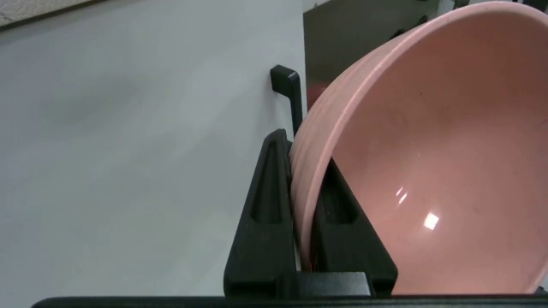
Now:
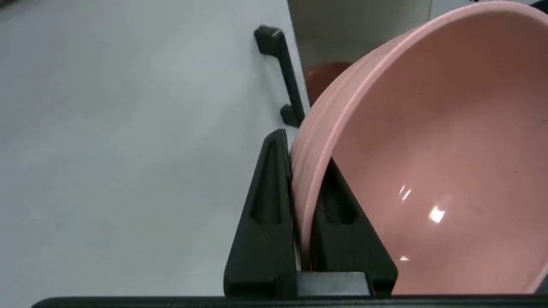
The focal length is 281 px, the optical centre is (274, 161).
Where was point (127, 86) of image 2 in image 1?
[143, 110]
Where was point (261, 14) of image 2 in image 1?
[279, 55]
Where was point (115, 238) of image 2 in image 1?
[100, 262]
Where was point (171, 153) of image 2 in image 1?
[173, 179]
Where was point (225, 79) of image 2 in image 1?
[236, 112]
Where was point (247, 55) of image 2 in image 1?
[259, 91]
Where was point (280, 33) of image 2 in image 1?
[296, 75]
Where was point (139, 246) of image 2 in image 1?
[124, 272]
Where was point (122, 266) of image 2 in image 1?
[102, 292]
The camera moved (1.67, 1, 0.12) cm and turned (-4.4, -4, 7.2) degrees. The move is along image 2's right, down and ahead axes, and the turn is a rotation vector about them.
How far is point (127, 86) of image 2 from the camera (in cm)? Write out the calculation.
In image 1: (143, 110)
Lens distortion: small
Without the rotation = (143, 110) rotated by (4.4, 4, -7.2) degrees = (158, 105)
Parallax in x = 158 - 127 = 31 px
Pixels from centre = 158 - 274 = -116 px
Depth = (focal length * move right - pixels from centre * move ahead) / parallax = (281 * 1.67 - (-116) * 0.12) / 31 = (469.27 - (-13.92)) / 31 = 483.19 / 31 = 15.6 cm
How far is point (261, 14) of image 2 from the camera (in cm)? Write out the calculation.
In image 1: (279, 55)
Lens distortion: small
Without the rotation = (279, 55) rotated by (4.4, 4, -7.2) degrees = (284, 28)
Parallax in x = 284 - 261 = 23 px
Pixels from centre = 284 - 274 = 10 px
Depth = (focal length * move right - pixels from centre * move ahead) / parallax = (281 * 1.67 - 10 * 0.12) / 23 = (469.27 - 1.2) / 23 = 468.07 / 23 = 20.4 cm
